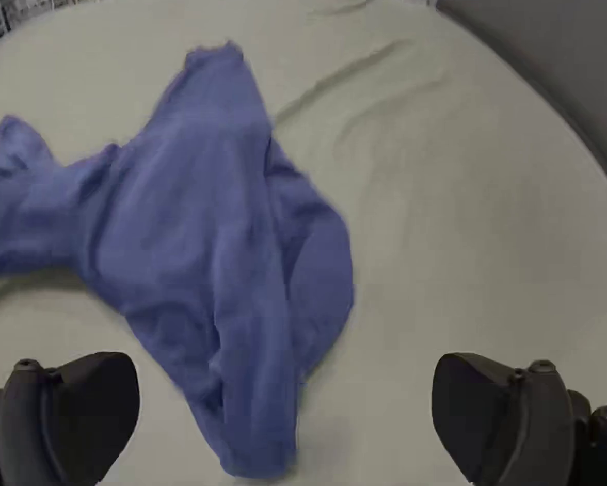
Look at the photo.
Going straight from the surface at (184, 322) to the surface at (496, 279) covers 25.6 centimetres.
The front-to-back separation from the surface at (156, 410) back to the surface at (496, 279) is 7.7 centimetres.
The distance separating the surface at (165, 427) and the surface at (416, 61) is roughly 62.4 centimetres.
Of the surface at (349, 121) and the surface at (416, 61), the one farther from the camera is the surface at (416, 61).
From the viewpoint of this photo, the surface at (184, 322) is 17.3 centimetres away.
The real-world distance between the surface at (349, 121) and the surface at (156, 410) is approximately 33.1 centimetres.
